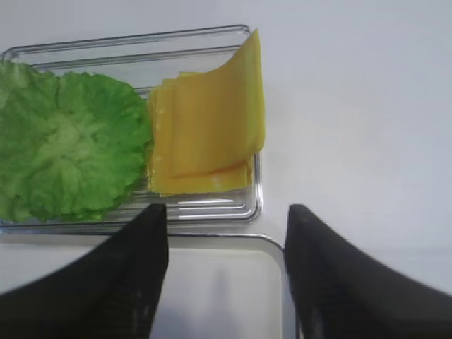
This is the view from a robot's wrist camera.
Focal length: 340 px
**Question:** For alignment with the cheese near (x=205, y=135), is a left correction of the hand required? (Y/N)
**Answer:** Y

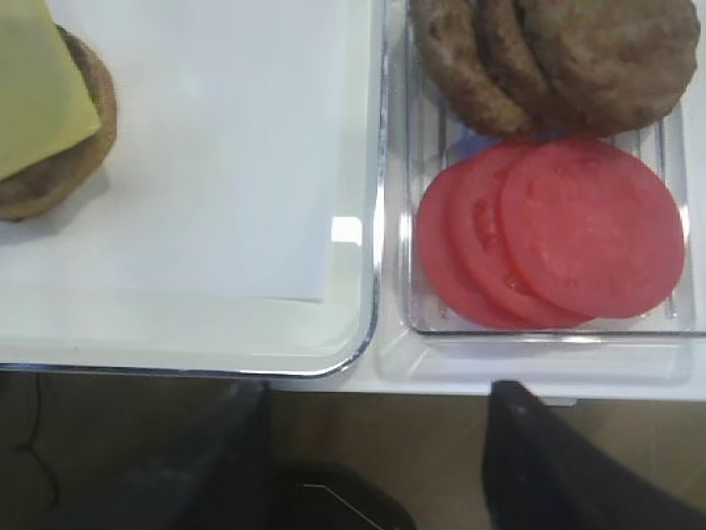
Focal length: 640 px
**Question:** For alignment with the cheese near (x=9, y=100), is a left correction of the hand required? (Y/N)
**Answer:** Y

